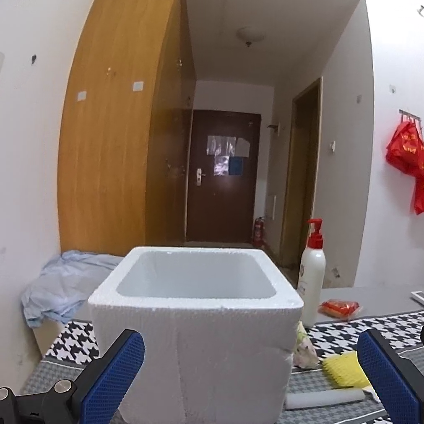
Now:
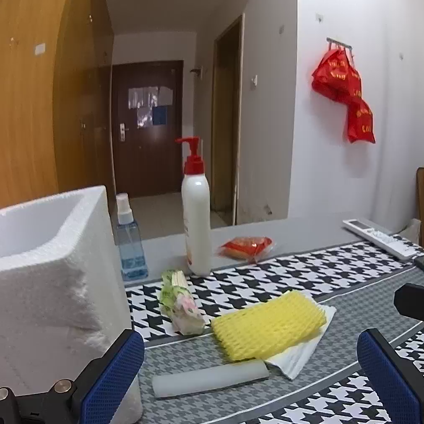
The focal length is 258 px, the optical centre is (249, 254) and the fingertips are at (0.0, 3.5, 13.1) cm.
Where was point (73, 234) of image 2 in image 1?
[290, 292]
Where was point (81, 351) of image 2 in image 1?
[278, 365]
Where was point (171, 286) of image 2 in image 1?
[298, 332]
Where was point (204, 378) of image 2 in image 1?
[320, 397]
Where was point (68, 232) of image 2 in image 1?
[285, 290]
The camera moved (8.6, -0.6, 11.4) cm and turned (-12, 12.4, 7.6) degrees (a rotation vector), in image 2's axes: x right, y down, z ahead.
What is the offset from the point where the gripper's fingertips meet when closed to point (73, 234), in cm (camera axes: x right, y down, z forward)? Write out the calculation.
Match in image 1: (290, 292)
Lens distortion: too large to triangulate
Estimated depth ≈ 11.7 cm
Right of the camera ≈ -9.6 cm
Down from the camera ≈ -1.1 cm
Offset = (right, down, depth) - fingertips = (-9.6, -1.1, 11.7) - (0.0, 3.5, 13.1) = (-9.6, -4.6, -1.4) cm
Between the fingers? no
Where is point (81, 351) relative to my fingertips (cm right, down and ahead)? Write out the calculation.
Match in image 1: (278, 365)
Lens distortion: too large to triangulate
Estimated depth ≈ 11.9 cm
Right of the camera ≈ -9.8 cm
Down from the camera ≈ 5.6 cm
Offset = (right, down, depth) - fingertips = (-9.8, 5.6, 11.9) - (0.0, 3.5, 13.1) = (-9.8, 2.1, -1.2) cm
Between the fingers? no
